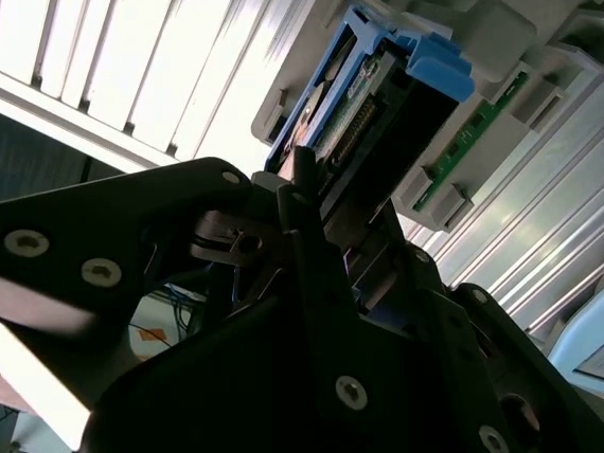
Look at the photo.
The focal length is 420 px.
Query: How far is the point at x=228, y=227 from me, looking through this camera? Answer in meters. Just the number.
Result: 0.107
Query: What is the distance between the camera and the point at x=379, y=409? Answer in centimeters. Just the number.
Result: 6.8
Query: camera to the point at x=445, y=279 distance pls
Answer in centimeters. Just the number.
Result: 44.4
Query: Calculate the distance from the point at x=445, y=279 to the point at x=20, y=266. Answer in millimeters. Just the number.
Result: 430
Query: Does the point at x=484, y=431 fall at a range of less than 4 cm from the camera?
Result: No
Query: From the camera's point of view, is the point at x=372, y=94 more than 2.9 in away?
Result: Yes
